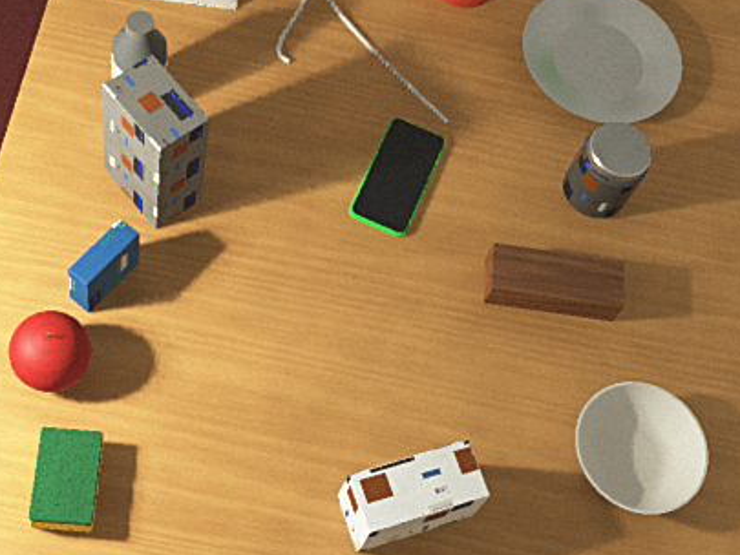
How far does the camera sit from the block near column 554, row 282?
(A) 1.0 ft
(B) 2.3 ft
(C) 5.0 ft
(C)
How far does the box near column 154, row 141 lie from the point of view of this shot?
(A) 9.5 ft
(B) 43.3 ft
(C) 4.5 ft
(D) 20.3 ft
(C)
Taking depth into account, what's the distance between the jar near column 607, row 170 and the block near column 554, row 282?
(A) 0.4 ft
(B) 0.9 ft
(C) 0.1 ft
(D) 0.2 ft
(A)
